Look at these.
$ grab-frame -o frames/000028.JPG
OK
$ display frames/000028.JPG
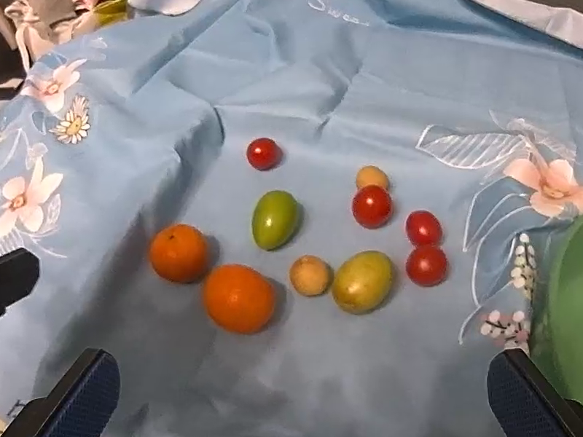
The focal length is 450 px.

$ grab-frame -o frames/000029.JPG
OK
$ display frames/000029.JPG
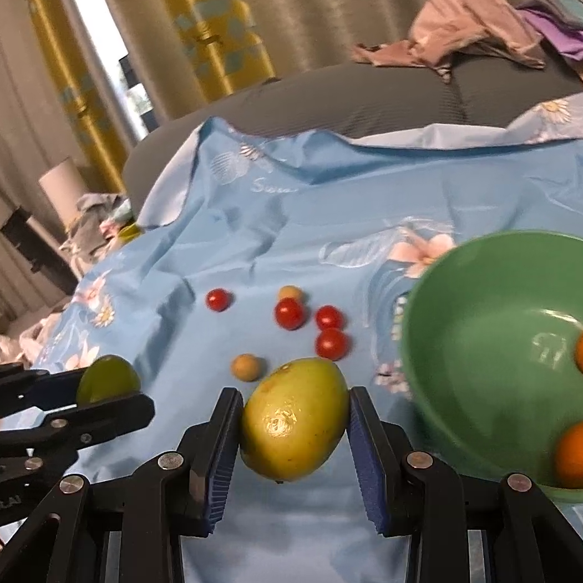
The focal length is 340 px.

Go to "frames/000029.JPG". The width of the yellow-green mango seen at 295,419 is 3.2 centimetres.
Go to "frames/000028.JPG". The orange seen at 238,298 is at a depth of 26.8 centimetres.
